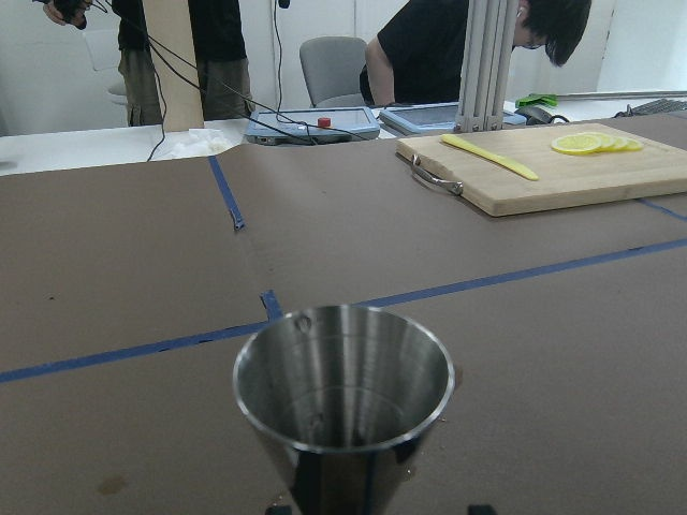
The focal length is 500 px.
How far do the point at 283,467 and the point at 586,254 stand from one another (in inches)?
14.67

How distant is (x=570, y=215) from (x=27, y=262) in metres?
0.483

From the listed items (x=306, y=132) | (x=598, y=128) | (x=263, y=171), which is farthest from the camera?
(x=306, y=132)

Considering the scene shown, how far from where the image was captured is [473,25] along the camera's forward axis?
0.674 m

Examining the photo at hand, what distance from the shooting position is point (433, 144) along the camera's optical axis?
25.12 inches

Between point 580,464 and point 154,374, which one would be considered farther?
point 154,374

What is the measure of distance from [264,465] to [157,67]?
1.108 meters

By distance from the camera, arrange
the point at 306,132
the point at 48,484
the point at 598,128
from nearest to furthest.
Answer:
the point at 48,484
the point at 598,128
the point at 306,132

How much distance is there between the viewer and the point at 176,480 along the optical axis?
0.222 metres

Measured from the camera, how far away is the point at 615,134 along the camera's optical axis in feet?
2.255

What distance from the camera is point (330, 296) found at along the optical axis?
1.166ft

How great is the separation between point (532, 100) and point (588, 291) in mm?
1263

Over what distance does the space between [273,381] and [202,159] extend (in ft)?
1.869

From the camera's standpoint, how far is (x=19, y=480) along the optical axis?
22.1 centimetres

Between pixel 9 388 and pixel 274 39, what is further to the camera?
pixel 274 39

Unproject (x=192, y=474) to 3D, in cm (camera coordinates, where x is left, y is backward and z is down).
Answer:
(6.8, -22.4, 9.6)

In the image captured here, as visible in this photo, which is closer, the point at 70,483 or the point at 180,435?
the point at 70,483

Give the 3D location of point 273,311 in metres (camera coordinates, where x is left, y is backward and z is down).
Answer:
(0.048, -0.339, 0.035)

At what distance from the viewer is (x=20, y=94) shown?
2085 mm

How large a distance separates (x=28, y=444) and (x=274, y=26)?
2.452 meters

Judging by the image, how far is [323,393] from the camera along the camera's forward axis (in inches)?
5.43

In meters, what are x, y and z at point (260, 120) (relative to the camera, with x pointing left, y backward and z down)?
(0.196, -1.170, -0.327)

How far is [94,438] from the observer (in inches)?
9.53
